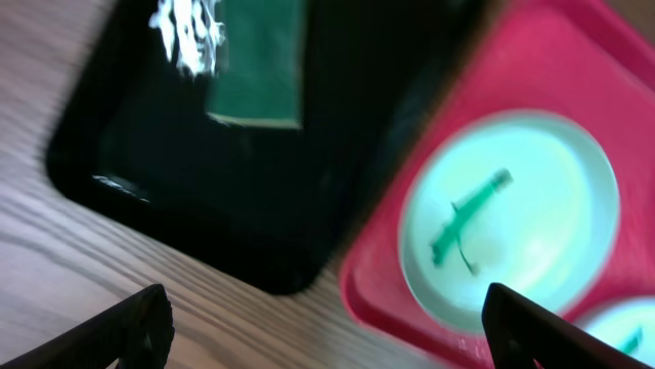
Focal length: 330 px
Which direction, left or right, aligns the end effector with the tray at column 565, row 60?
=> right
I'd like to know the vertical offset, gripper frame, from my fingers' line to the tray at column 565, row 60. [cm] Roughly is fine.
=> up: 5
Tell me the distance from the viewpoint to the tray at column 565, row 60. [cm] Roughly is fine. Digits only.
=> 25
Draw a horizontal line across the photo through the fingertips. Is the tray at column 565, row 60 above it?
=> yes
